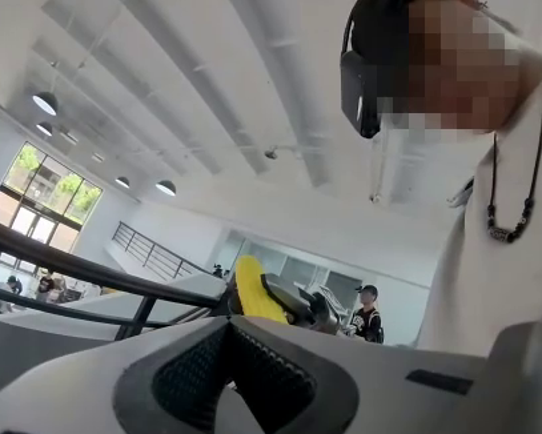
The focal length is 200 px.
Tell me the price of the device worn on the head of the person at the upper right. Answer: Can't tell its price from the photo.
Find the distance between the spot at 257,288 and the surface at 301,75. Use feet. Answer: 8.5 feet.
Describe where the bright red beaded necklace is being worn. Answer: The necklace is black, around the neck of the person at right.
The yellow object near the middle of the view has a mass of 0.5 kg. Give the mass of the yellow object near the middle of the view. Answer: 0.5 kg
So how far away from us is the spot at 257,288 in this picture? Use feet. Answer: 0.9 feet.
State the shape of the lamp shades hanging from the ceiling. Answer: Dome-shaped.
